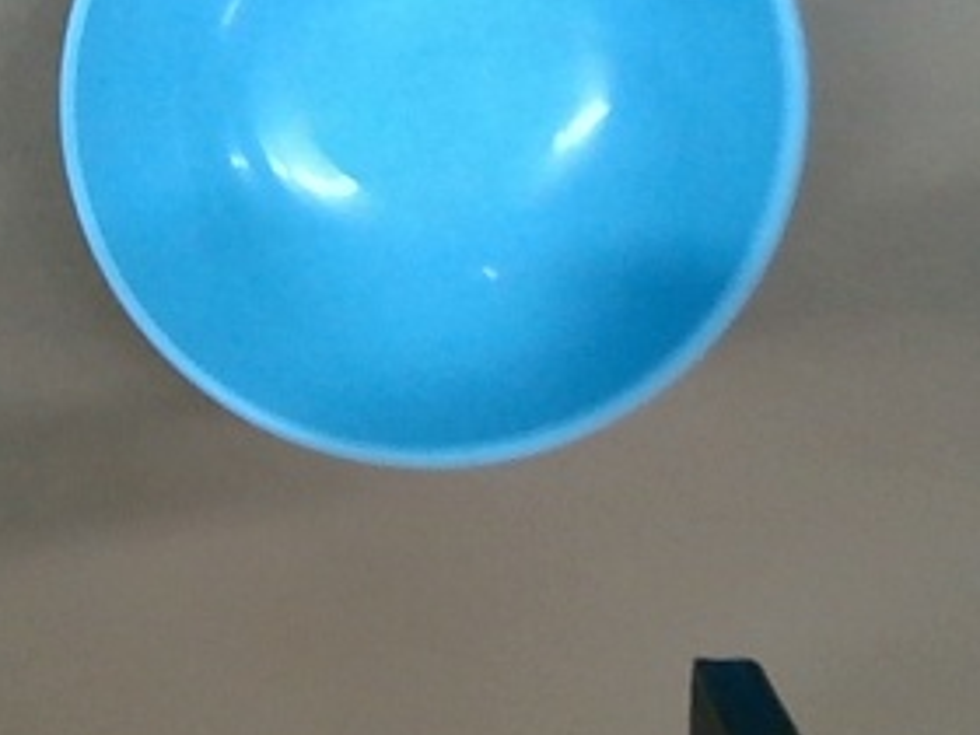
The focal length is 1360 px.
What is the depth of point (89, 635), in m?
0.324
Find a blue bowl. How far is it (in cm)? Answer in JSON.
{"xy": [435, 57], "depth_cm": 28.6}
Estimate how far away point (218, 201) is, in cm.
27.8
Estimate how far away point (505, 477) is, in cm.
31.8
